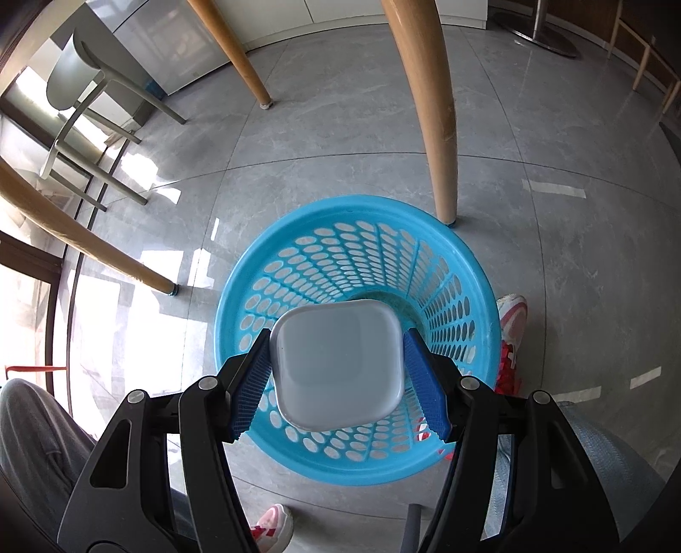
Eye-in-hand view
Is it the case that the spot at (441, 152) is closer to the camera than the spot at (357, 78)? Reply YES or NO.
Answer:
YES
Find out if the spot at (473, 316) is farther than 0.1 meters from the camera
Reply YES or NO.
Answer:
YES
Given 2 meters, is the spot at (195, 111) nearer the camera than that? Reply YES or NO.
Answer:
YES
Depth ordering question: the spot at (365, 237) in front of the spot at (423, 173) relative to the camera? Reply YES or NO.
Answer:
YES
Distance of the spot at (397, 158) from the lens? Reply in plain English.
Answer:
0.545 meters or so.
